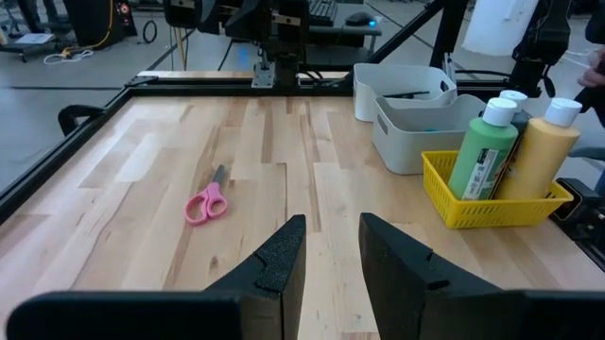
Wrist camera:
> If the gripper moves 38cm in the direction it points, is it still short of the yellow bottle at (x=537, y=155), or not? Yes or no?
No.
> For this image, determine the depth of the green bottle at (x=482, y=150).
About 33.3cm.
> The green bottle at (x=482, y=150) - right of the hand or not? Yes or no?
Yes.
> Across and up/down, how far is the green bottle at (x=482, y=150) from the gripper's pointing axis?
Right by 18.3cm and down by 3.5cm.
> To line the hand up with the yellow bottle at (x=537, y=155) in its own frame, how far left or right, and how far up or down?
Right by 25.2cm and down by 4.3cm.
